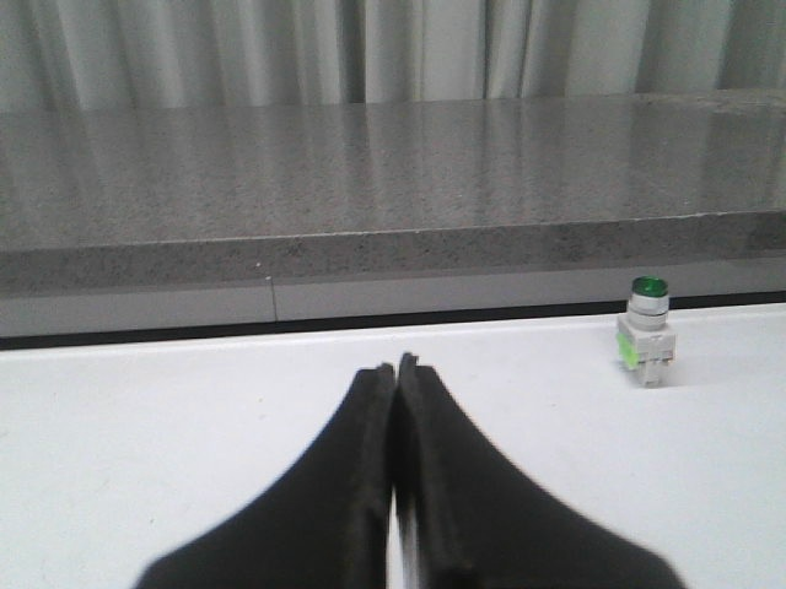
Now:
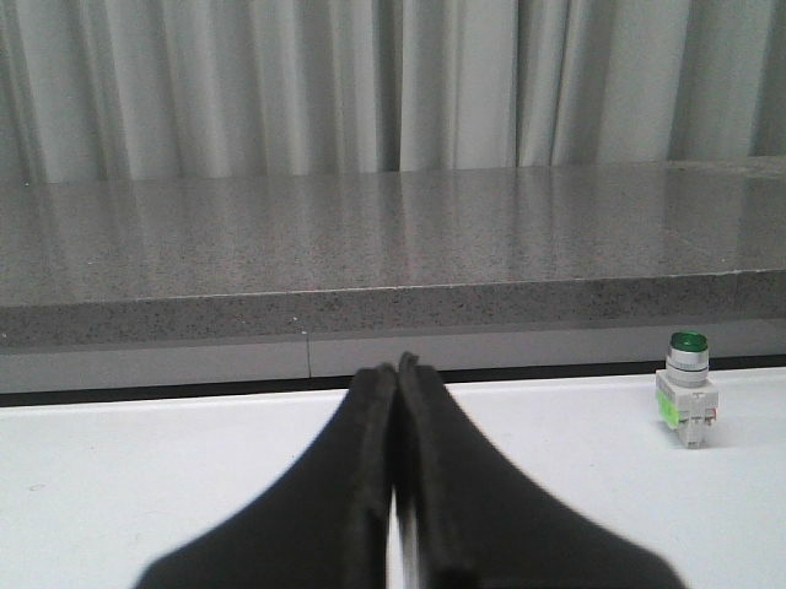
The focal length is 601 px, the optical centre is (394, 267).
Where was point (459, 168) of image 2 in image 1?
[427, 100]
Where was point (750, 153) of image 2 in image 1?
[718, 86]
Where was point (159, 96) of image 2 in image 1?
[104, 18]
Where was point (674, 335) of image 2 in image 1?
[636, 281]
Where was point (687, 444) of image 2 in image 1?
[644, 384]
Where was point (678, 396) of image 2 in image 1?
[638, 339]
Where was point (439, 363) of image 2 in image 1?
[403, 307]
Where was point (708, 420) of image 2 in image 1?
[665, 361]
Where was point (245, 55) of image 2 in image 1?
out of view
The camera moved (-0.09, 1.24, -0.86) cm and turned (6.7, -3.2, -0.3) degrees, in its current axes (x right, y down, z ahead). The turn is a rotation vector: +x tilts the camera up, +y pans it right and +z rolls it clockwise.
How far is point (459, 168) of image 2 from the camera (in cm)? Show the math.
Match in image 1: (427, 100)
Lens distortion: small
Without the rotation = (427, 100) rotated by (-6.7, 3.2, 0.3) degrees = (460, 173)
Parallax in y = 173 - 168 = 5 px, too small to triangulate
Depth by eye: about 113.2 cm
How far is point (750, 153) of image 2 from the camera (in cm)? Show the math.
Match in image 1: (718, 86)
Lens distortion: small
Without the rotation = (718, 86) rotated by (-6.7, 3.2, 0.3) degrees = (754, 158)
Parallax in y = 158 - 153 = 5 px, too small to triangulate
Depth by eye: about 114.5 cm
